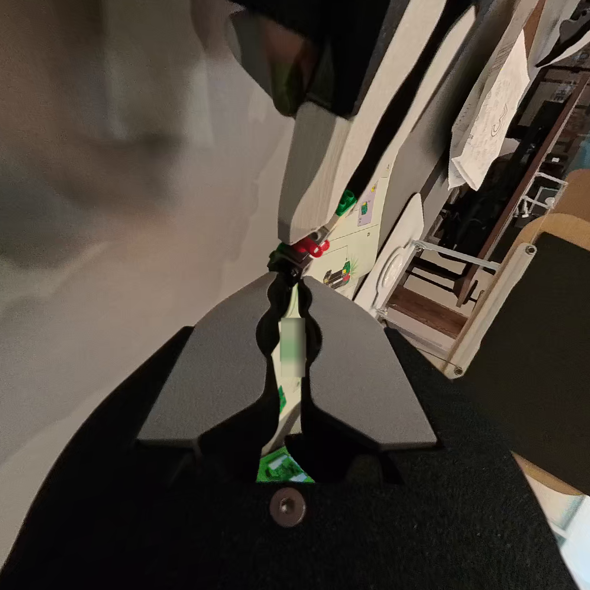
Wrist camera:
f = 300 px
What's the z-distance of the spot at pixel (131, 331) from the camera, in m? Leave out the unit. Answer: 0.169
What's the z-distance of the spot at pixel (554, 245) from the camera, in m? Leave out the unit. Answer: 0.417
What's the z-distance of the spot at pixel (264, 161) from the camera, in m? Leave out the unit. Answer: 0.191
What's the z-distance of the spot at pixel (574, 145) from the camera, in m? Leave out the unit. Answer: 3.588
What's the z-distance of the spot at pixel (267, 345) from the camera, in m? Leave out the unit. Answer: 0.104
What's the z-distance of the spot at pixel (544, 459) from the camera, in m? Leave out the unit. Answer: 0.399
